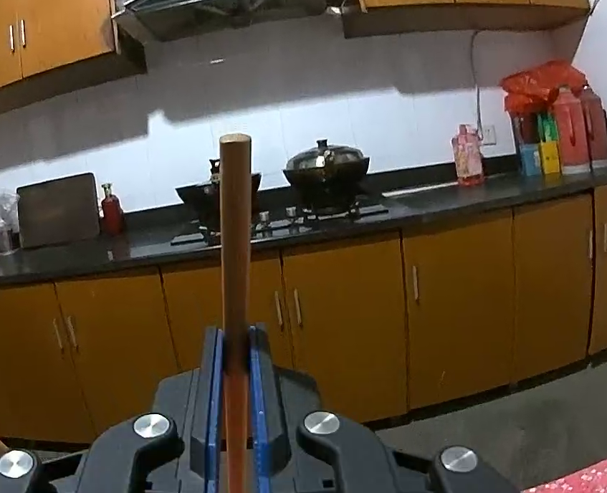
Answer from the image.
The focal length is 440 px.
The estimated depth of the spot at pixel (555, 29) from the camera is 70 inches.
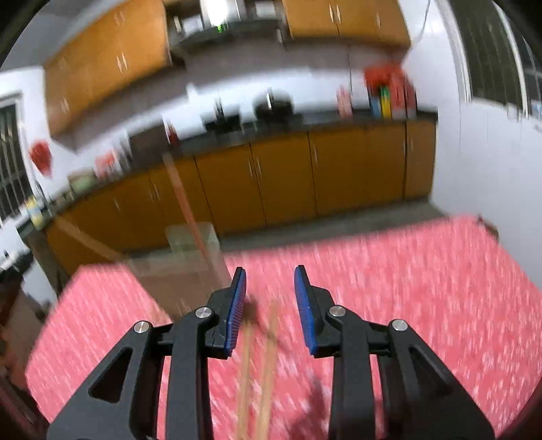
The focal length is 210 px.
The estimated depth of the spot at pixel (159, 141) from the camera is 65 inches.
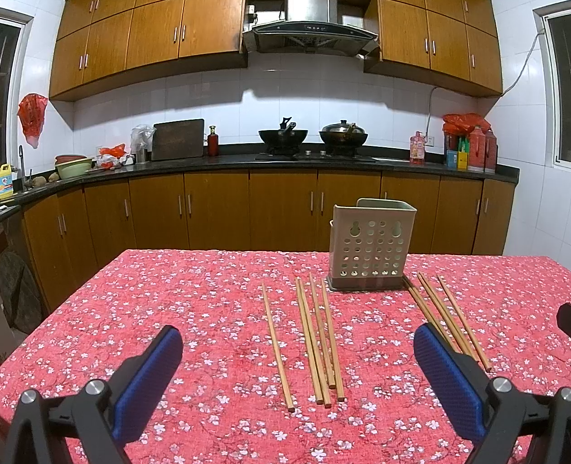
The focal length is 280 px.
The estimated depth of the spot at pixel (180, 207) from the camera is 61 inches.
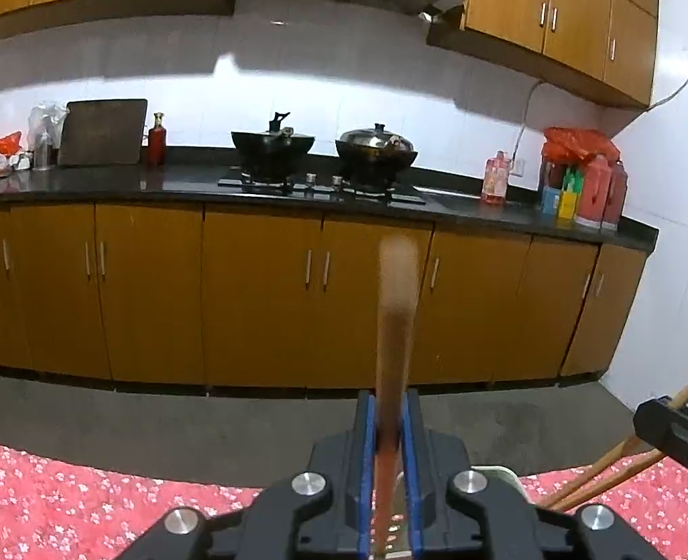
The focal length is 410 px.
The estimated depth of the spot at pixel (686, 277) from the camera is 54 inches.
